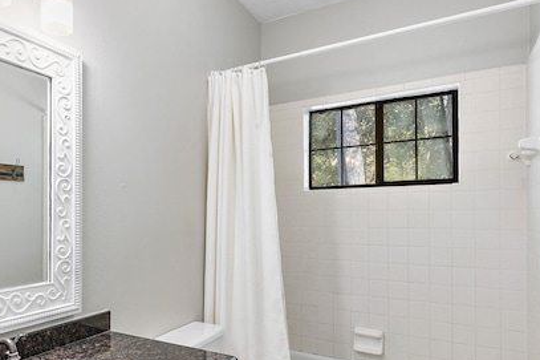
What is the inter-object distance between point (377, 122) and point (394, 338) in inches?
54.2

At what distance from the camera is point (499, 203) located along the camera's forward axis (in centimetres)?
236

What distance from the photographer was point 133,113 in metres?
1.69

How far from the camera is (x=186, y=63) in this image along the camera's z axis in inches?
82.8

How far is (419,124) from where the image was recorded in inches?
104

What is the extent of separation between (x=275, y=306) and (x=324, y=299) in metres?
0.73

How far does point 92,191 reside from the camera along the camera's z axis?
1.44 meters

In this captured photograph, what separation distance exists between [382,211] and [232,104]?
1.17 m

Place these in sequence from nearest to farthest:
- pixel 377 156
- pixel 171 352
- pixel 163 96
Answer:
pixel 171 352
pixel 163 96
pixel 377 156

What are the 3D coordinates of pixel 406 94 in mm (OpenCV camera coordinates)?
(823, -514, 2638)

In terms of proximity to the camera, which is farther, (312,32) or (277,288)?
(312,32)

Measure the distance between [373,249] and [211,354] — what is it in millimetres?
1607

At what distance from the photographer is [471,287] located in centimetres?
238

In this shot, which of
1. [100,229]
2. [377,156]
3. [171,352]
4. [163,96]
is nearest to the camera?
[171,352]

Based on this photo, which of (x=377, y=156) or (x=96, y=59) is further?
(x=377, y=156)

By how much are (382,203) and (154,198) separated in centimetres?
149

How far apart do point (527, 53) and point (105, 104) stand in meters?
2.21

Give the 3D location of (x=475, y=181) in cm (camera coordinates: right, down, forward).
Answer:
(114, 2, 242)

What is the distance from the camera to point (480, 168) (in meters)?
2.41

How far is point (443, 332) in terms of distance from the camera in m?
2.40

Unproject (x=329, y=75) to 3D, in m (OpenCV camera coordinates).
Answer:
(0.38, -0.70, 2.80)

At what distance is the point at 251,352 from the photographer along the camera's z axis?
2.04 metres

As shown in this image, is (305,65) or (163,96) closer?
(163,96)
